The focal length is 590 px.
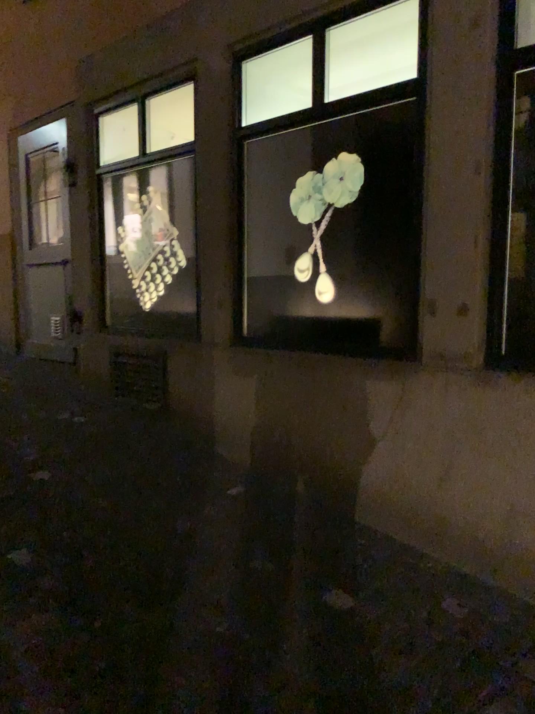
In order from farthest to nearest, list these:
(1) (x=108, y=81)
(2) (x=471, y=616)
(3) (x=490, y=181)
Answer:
(1) (x=108, y=81) > (3) (x=490, y=181) > (2) (x=471, y=616)

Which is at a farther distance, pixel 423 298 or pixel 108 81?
pixel 108 81

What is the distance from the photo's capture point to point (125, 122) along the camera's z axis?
405 cm

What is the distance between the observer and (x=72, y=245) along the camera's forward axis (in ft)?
15.4

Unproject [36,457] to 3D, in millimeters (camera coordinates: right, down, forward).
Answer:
(-1291, 607, 3312)

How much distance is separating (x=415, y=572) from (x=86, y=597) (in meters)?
1.30

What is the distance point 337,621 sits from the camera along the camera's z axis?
2076mm

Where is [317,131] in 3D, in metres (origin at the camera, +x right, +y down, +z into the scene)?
(0.27, -1.13, 3.07)

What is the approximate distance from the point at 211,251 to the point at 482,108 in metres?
1.68

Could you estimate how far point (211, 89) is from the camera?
3393mm

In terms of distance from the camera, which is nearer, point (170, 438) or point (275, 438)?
point (275, 438)

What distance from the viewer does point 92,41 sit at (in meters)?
4.18

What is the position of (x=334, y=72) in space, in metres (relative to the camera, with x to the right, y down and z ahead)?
(0.33, -1.32, 2.83)

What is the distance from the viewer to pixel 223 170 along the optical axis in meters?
3.36

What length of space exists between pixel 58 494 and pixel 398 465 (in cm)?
163

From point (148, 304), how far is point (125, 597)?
2304 millimetres

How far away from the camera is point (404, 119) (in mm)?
2625

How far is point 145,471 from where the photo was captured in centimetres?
321

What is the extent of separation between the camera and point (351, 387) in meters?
2.79

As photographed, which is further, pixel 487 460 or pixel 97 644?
pixel 487 460

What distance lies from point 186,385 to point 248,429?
0.57 metres

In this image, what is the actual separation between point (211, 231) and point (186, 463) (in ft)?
4.42

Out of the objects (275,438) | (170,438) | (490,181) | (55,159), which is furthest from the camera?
(55,159)
